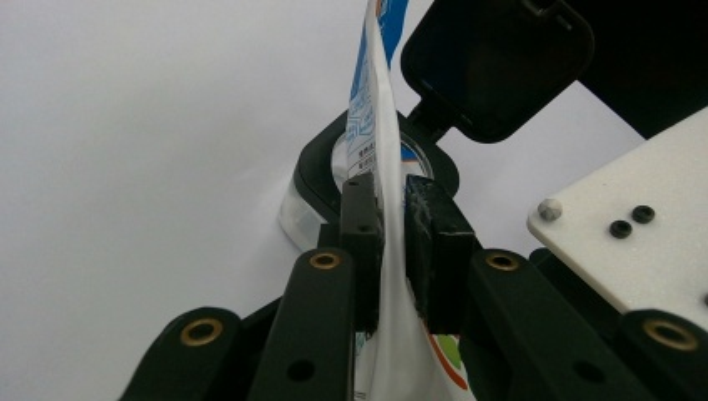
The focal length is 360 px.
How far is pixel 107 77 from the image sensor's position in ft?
0.804

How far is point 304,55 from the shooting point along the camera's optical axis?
1.008ft

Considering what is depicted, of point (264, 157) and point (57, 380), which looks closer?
point (57, 380)

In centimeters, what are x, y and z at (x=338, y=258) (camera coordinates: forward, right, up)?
(7.5, -0.3, -1.2)

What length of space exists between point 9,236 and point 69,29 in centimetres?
15.1

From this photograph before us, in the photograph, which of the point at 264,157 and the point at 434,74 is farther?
the point at 264,157

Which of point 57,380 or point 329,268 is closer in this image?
point 329,268

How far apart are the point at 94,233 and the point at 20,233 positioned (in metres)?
0.034

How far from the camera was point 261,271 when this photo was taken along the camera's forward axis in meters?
0.227

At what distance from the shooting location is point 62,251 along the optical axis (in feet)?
0.649

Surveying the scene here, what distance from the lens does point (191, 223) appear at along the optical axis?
8.86 inches

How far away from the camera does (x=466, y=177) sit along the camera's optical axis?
1.016 feet

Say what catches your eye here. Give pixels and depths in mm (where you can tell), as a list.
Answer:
- bag [379, 101]
- jar [318, 179]: 172 mm

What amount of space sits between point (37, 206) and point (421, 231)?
0.226 m

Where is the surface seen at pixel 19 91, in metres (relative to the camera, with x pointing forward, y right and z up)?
(0.224, -0.208, 0.068)

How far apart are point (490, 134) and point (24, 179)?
10.33 inches

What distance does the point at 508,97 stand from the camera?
7.04 inches

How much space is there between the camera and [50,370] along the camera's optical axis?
177 millimetres
